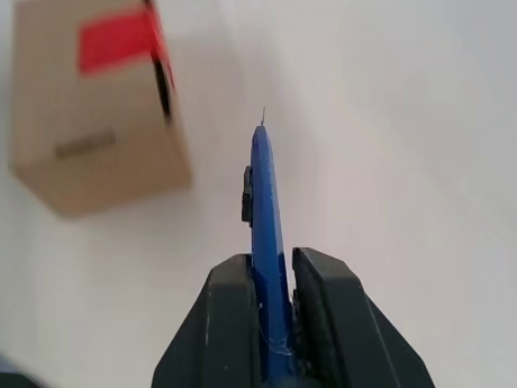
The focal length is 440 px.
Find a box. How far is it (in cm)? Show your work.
Position in the image: (98, 140)
Edge pixels: (12, 113), (171, 77)
Span in pixels = √((171 − 12)² + (113 − 77)²) = 163 px
Physical span ≈ 9.1 cm
Depth = focal length × physical span ÷ span in pixels = 440 × 9.1 ÷ 163 = 24.6 cm
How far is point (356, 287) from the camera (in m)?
0.074
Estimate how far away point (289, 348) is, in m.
0.070
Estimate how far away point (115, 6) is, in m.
0.270
